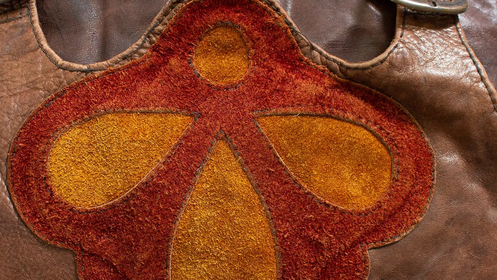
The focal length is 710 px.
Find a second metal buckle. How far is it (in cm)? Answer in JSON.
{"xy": [413, 0], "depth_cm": 31.0}
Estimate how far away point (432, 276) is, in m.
0.30
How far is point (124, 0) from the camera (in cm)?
31.3
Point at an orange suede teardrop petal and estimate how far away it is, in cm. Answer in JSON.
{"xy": [223, 244], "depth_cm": 29.5}
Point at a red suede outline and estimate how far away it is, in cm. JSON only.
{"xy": [162, 194], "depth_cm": 29.5}
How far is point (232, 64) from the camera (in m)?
0.31
